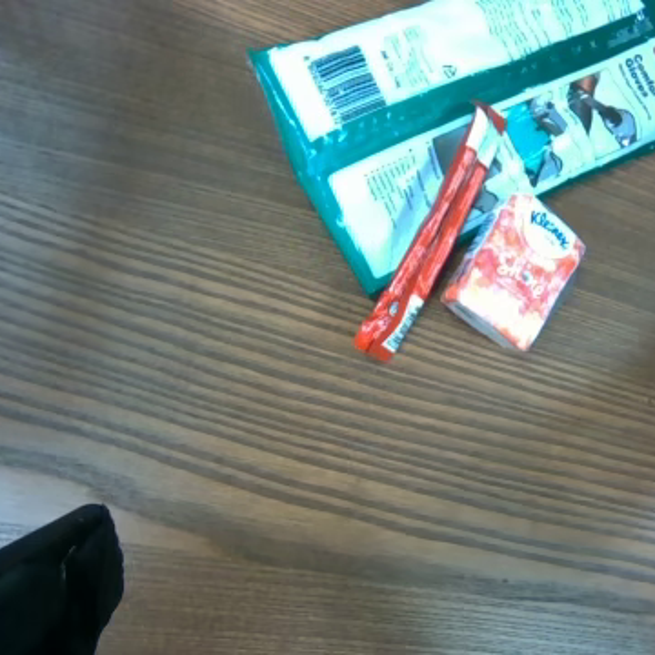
Operator: Which way should I push the green packet at (597, 71) to get it farther from the barcode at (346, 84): left or right, from the camera's view?
Robot: Right
Operator: If the green packet at (597, 71) were pushed sideways until it fit snugly against the barcode, which way would it travel in the photo, left or right?
Robot: Left
